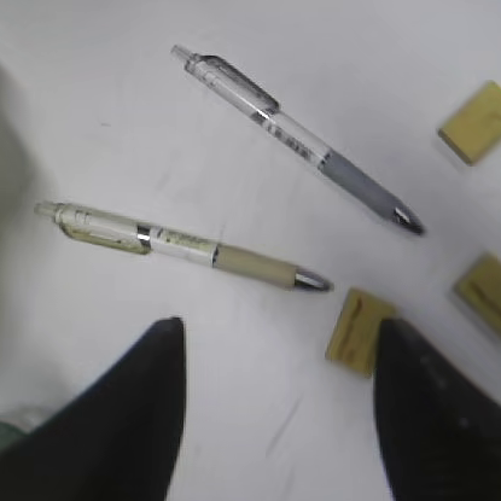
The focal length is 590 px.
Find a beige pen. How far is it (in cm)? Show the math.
Location: (182, 246)
Edge pixels: (38, 212), (332, 286)
Size in the image = √((332 − 38)² + (286 − 212)²) = 303 px
Actual size ≈ 14.7 cm
Distance = focal length × actual size / size in the image = 590 × 14.7 / 303 = 28.6 cm
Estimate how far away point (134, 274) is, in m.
0.28
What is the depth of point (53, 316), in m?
0.28
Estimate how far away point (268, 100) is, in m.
0.28
